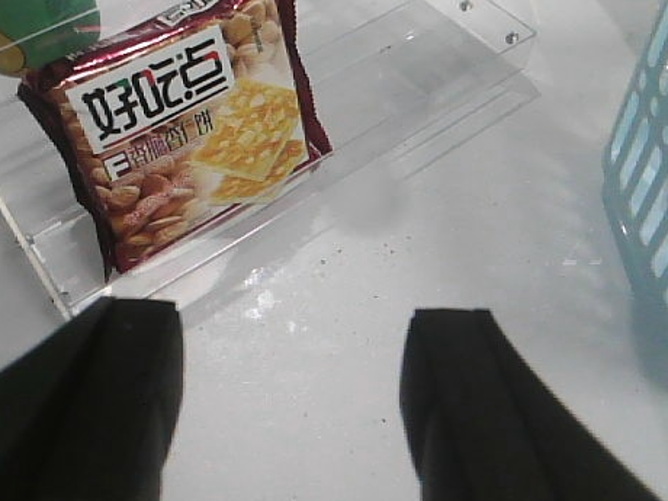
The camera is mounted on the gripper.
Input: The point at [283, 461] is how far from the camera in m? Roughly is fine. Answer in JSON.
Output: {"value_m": 0.35}
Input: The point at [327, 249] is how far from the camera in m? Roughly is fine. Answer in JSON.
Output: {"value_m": 0.41}
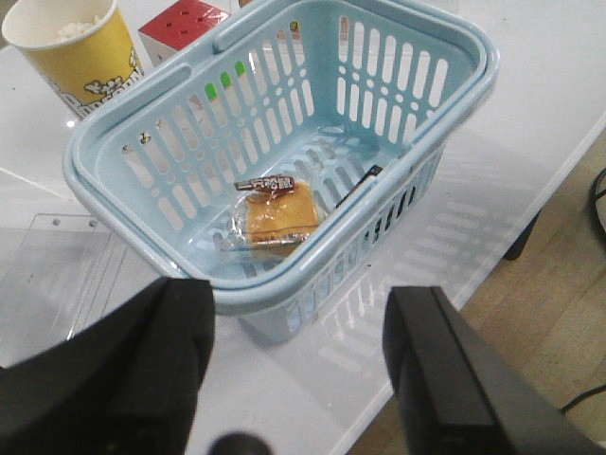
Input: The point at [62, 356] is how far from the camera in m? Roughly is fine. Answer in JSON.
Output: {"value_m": 0.08}
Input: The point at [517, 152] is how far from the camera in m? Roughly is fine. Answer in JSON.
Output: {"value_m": 0.54}
